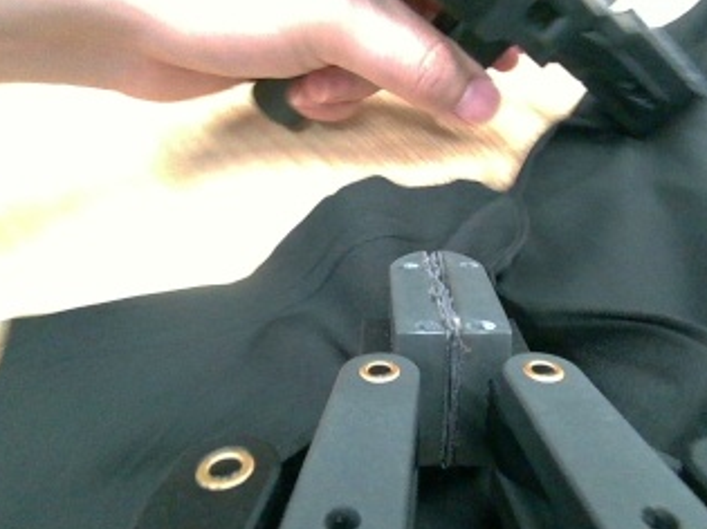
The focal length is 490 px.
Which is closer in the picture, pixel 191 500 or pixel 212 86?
pixel 191 500

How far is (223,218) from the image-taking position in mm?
181

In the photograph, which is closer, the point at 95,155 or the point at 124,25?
the point at 124,25

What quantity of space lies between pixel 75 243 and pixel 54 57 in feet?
0.209

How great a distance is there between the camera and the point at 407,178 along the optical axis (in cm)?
18.1

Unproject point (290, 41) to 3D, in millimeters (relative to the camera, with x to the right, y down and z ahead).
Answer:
(-19, -68, 150)

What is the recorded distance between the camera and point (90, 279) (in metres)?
0.173

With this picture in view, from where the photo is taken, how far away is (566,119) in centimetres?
17.0

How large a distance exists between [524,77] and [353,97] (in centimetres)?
8.0

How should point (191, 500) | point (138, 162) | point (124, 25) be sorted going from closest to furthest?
point (191, 500)
point (124, 25)
point (138, 162)

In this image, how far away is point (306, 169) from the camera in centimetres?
19.0

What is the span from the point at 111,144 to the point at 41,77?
56mm

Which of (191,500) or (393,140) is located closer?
(191,500)

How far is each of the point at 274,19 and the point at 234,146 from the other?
0.218ft

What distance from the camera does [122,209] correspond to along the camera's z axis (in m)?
0.191

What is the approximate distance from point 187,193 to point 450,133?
0.343 ft

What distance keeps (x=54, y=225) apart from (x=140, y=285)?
5.1cm

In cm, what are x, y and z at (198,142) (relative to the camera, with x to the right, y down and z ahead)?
(-6.4, -5.1, 20.7)

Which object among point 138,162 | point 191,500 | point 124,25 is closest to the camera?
point 191,500

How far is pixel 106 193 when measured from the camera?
0.646 ft

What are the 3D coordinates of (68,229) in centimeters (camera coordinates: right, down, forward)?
(-10.5, -1.3, 18.8)

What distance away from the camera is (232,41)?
0.151 metres

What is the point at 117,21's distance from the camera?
14.6cm
